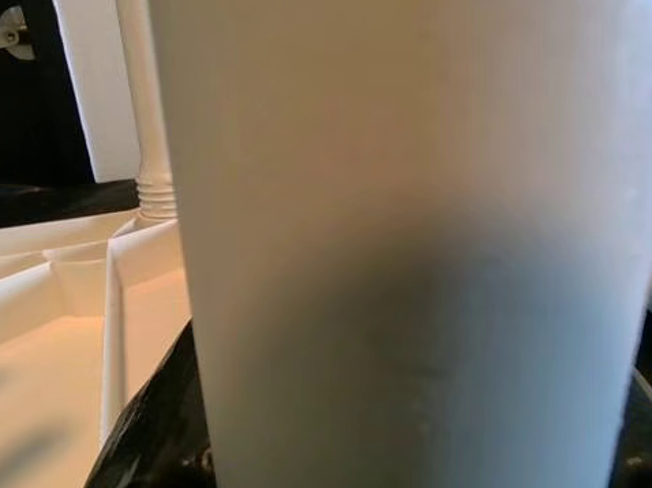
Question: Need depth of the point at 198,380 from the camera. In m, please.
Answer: 0.066m.

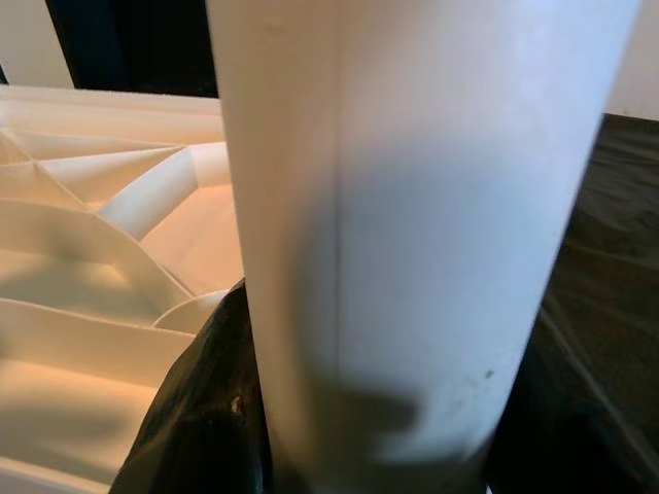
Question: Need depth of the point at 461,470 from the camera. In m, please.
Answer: 0.060m.

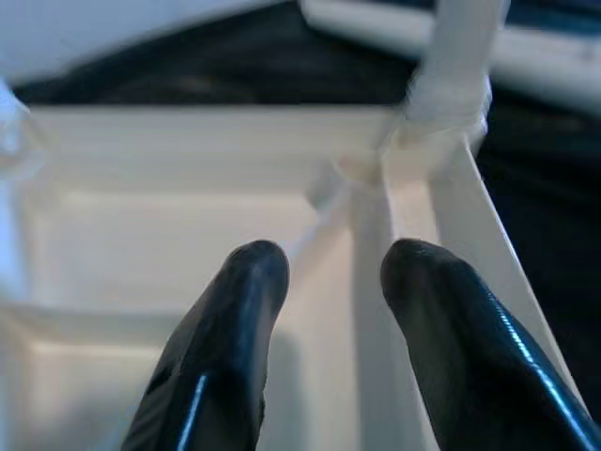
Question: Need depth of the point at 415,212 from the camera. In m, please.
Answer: 0.209m.

